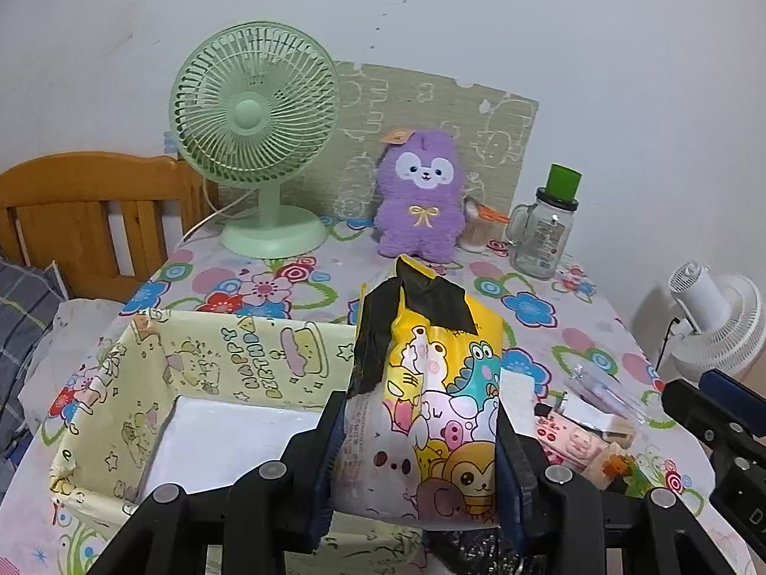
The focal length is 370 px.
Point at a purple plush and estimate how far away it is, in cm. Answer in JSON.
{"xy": [419, 218], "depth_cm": 52.8}
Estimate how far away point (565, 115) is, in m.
0.562
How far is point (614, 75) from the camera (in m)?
0.509
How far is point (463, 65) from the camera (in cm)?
51.3
